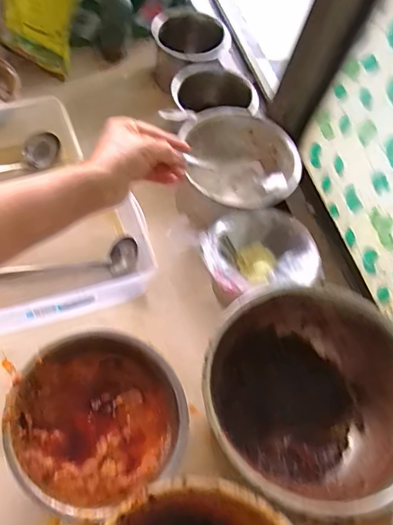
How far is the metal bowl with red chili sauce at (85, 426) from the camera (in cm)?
54.1
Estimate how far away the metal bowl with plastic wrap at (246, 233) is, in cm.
62.1
